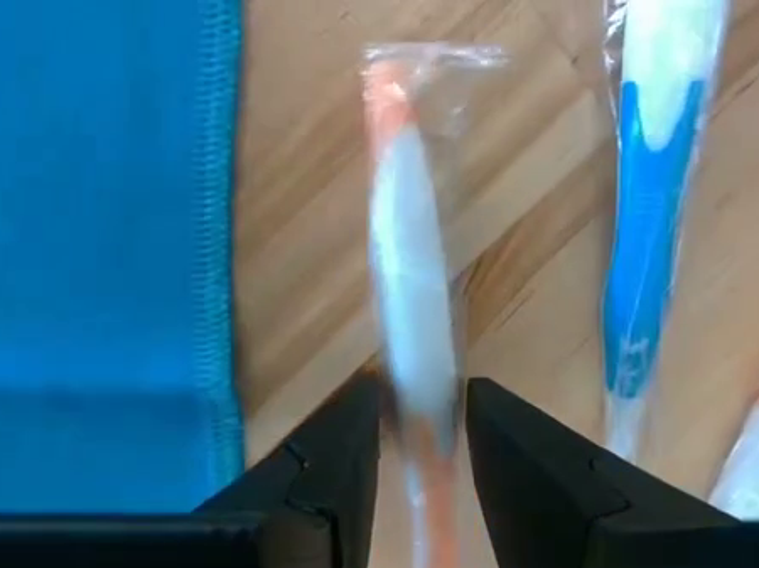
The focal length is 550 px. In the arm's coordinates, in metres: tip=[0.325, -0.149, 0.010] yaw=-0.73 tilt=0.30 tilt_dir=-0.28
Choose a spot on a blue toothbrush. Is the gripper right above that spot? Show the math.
Blue toothbrush: pixel (651, 219)
Spot straight below the gripper: (419, 402)
Gap right in the image: about 0.040 m
Gap up in the image: about 0.037 m
Image right, in the arm's axes = (cos(yaw), sin(yaw)) = (cos(-0.73), sin(-0.73)) = (0.745, -0.667)
Image up, in the arm's axes = (-sin(yaw), cos(yaw)) = (0.667, 0.745)
Move = gap right * image right + gap up * image up = 0.040 * (0.745, -0.667) + 0.037 * (0.667, 0.745) = (0.054, 0.001) m
Goal = tip + move = (0.325, -0.149) + (0.054, 0.001) = (0.379, -0.148) m
Distance to move = sqrt(0.054^2 + 0.001^2) = 0.054 m
Lined up (within 0.02 m)? 0.054 >= 0.02, so no
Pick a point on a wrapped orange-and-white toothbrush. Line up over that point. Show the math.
Wrapped orange-and-white toothbrush: pixel (407, 289)
Spot straight below the gripper: (419, 402)
Gap right in the image: about -0.005 m
Gap up in the image: about 0.025 m
Image right, in the arm's axes = (cos(yaw), sin(yaw)) = (cos(-0.73), sin(-0.73)) = (0.745, -0.667)
Image up, in the arm's axes = (-sin(yaw), cos(yaw)) = (0.667, 0.745)
Move = gap right * image right + gap up * image up = -0.005 * (0.745, -0.667) + 0.025 * (0.667, 0.745) = (0.013, 0.022) m
Goal = tip + move = (0.325, -0.149) + (0.013, 0.022) = (0.338, -0.127) m
Distance to move = sqrt(0.013^2 + 0.022^2) = 0.026 m
Lined up to begin with (within 0.02 m)? 0.026 >= 0.02, so no
